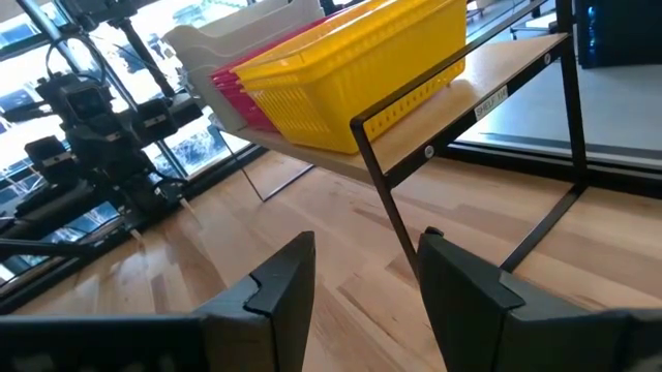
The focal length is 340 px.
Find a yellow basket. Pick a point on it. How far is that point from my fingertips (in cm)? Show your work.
Where the fingertips would meet: pixel (368, 244), depth: about 10.9 cm
Yellow basket: pixel (327, 73), depth: about 19.0 cm
Forward = object depth - fingertip depth = 19.0 - 10.9 = 8.1 cm
Right of the fingertips: about -1.5 cm
Down from the fingertips: about -8.3 cm
Straight-line distance = sqrt(forward^2 + right^2 + down^2) = sqrt(8.1^2 + (-1.5)^2 + (-8.3)^2) = 11.7 cm
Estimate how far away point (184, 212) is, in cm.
68.0
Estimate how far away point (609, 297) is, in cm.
23.2
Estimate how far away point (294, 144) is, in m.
0.292
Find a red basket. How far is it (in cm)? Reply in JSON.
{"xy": [221, 79], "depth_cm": 33.5}
